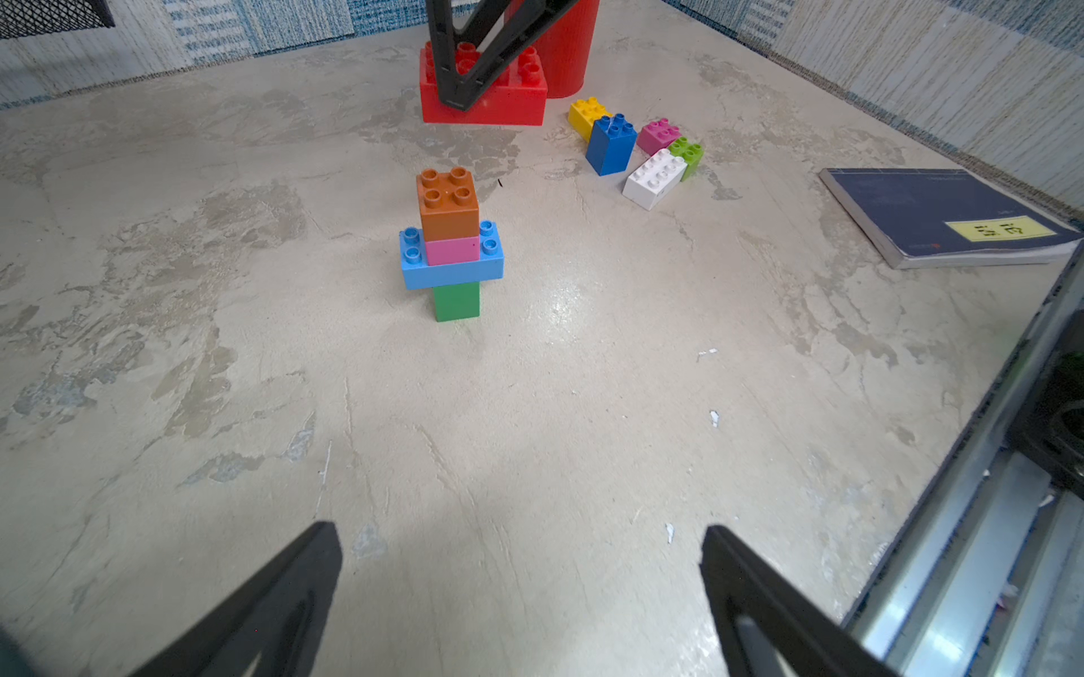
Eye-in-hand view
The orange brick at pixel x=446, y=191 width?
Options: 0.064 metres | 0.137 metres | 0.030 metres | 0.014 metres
0.030 metres
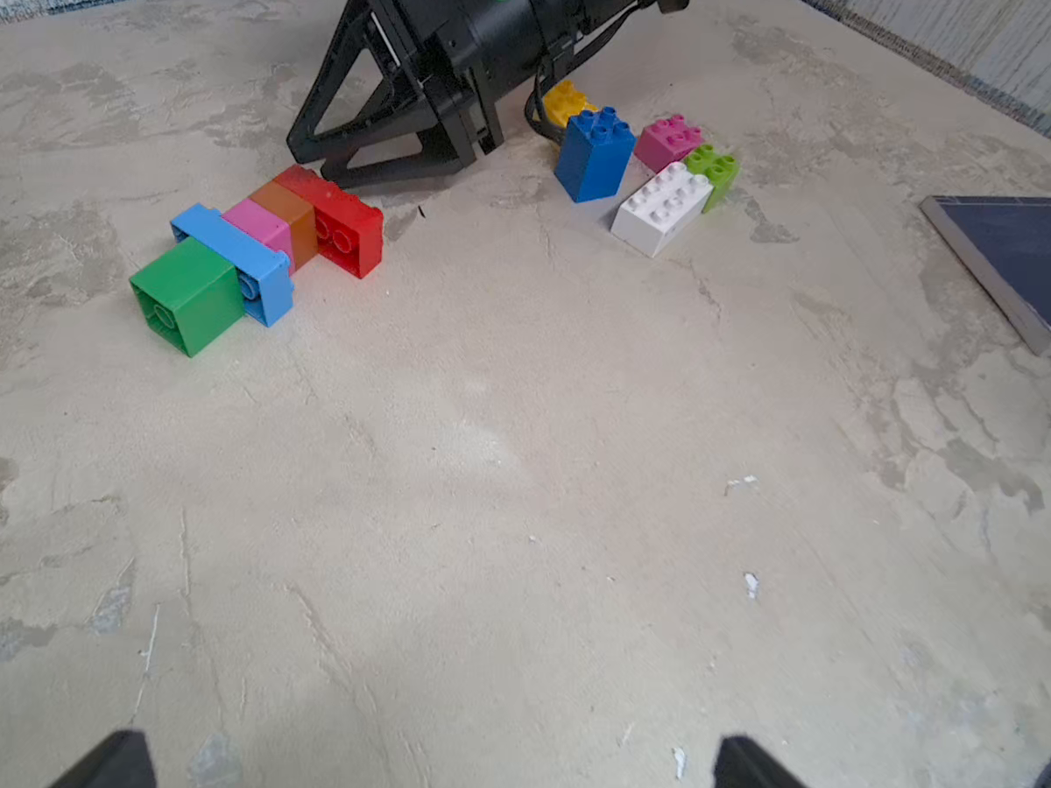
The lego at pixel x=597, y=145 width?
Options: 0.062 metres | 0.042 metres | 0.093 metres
0.042 metres
